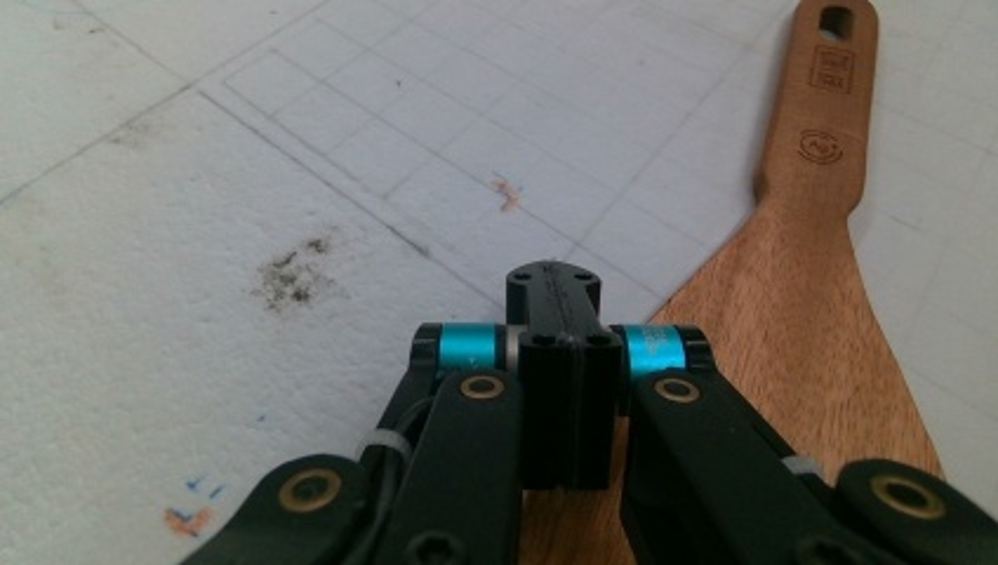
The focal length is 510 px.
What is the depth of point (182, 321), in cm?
11.2
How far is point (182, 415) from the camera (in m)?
0.101
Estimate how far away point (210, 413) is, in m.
0.101
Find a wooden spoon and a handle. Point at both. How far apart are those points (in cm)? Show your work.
Wooden spoon: at (775, 300), depth ≈ 11.0 cm
Handle: at (813, 168), depth ≈ 13.0 cm
Difference across the image ≈ 3.9 cm
Depth difference = 13.0 - 11.0 = 2.0 cm
Total distance = sqrt(difference across the image^2 + depth difference^2) = sqrt(3.9^2 + 2.0^2) = 4.4 cm
